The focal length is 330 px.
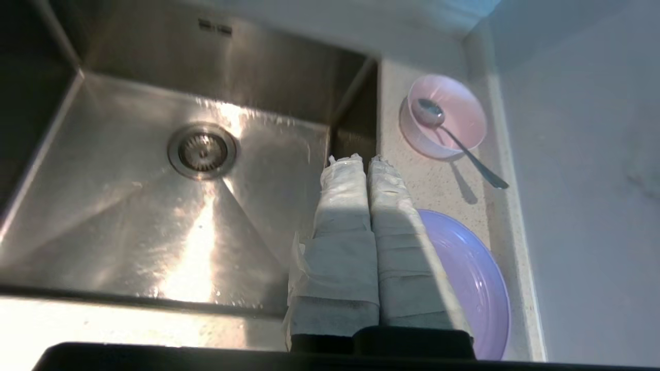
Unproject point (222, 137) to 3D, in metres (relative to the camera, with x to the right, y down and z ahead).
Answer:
(-0.218, -0.098, 0.661)

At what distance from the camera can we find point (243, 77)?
0.620 m

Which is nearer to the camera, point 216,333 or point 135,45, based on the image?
point 216,333

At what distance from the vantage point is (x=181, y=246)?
553 millimetres

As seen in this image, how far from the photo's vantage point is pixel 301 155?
697 millimetres

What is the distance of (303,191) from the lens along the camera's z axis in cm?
66.3

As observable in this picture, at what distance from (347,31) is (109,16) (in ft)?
1.251

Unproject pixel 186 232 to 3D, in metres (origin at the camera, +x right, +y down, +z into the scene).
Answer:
(-0.247, 0.078, 0.565)

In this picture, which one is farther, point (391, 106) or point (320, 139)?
point (320, 139)

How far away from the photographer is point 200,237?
0.567 meters

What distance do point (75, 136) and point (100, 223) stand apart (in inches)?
6.86

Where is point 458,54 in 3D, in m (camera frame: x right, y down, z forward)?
(0.240, -0.252, 0.632)

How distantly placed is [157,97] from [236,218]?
0.300 meters

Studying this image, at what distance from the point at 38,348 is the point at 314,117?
556mm

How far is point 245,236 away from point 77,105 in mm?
397

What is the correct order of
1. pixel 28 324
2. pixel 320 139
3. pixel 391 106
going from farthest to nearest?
pixel 320 139
pixel 391 106
pixel 28 324

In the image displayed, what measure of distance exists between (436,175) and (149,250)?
465 millimetres

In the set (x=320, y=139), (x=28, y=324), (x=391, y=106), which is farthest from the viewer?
(x=320, y=139)

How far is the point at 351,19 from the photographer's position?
590 mm

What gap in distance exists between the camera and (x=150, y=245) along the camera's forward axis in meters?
0.541

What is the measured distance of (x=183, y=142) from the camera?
636mm

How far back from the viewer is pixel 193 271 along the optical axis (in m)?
0.539
